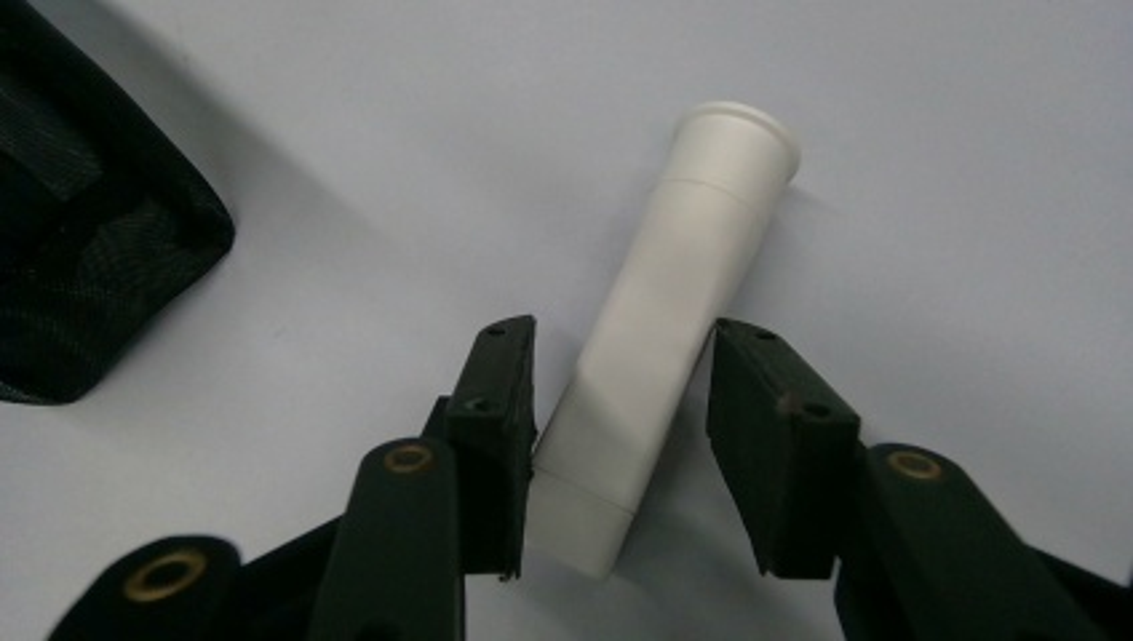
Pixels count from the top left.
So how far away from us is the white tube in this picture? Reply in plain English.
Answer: Seen from the camera, the white tube lies at a depth of 3 inches.
